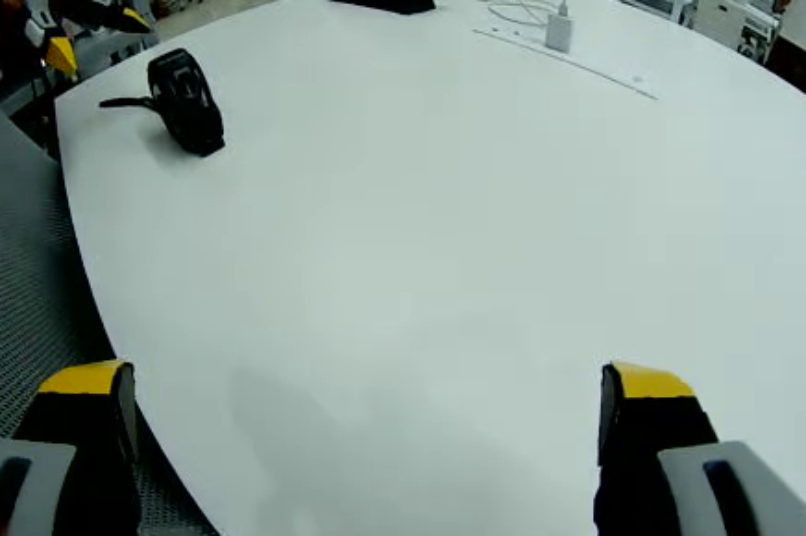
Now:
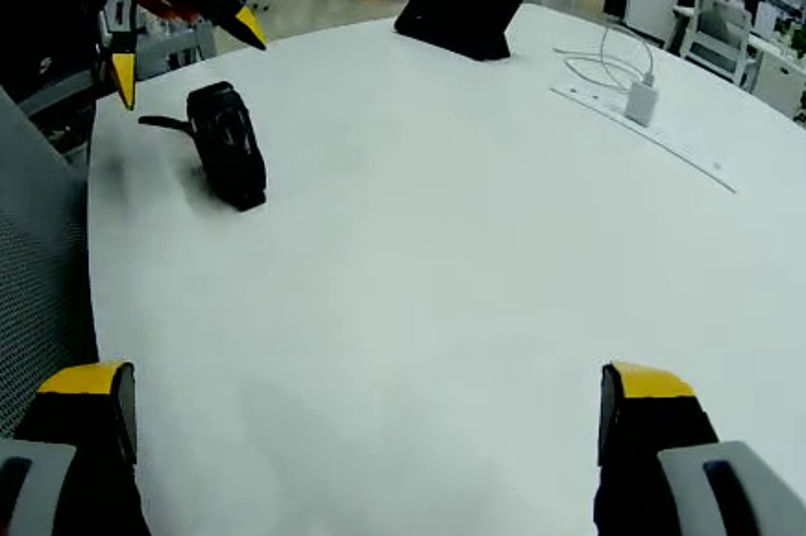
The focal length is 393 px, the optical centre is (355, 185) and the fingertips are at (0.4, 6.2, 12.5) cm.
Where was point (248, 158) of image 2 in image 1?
[206, 110]
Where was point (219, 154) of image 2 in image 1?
[179, 110]
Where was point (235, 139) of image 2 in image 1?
[194, 93]
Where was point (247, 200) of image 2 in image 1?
[209, 145]
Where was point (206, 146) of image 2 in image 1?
[167, 106]
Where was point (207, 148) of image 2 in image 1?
[169, 107]
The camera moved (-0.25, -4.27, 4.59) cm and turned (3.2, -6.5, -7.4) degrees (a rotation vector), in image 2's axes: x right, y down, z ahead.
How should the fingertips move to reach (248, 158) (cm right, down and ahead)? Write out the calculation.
In image 1: (206, 110)
Lens distortion: too large to triangulate
Depth ~ 30.1 cm
Right of the camera ~ -8.4 cm
Down from the camera ~ -2.1 cm
Offset = (right, down, depth) - fingertips = (-8.4, -2.1, 30.1) - (0.4, 6.2, 12.5) = (-8.8, -8.3, 17.6) cm
Is that point where the fingertips would close? no
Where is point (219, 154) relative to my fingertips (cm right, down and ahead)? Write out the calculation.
In image 1: (179, 110)
Lens distortion: too large to triangulate
Depth ~ 29.2 cm
Right of the camera ~ -10.6 cm
Down from the camera ~ -2.4 cm
Offset = (right, down, depth) - fingertips = (-10.6, -2.4, 29.2) - (0.4, 6.2, 12.5) = (-11.0, -8.6, 16.7) cm
Is that point where the fingertips would close? no
